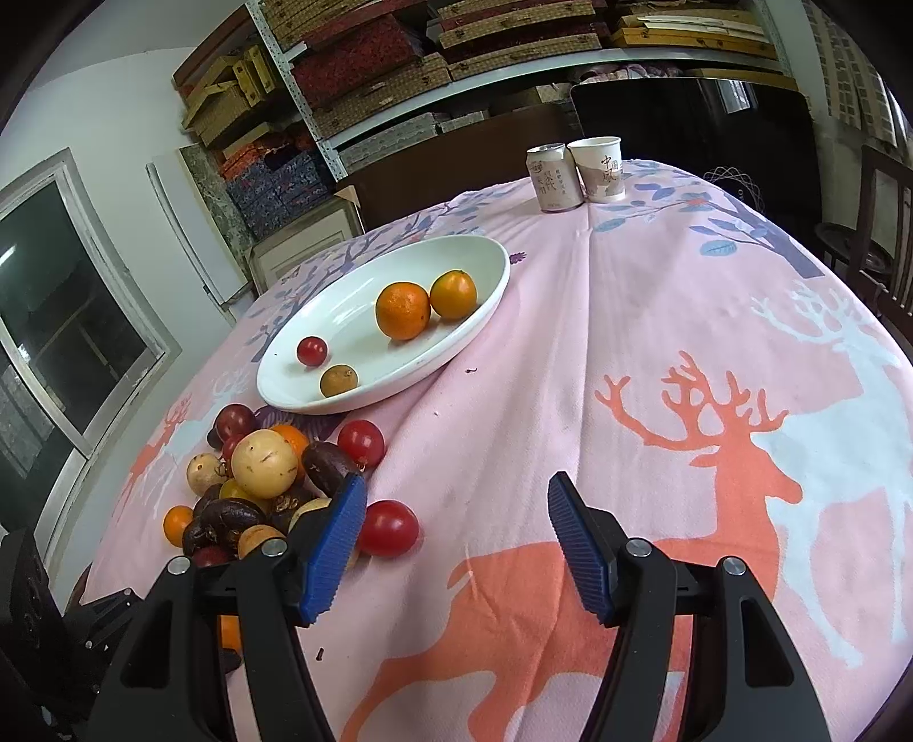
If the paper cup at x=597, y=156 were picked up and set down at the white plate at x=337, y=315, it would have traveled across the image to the left.
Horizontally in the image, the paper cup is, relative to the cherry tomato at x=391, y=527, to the right.
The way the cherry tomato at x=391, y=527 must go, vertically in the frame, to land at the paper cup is up.
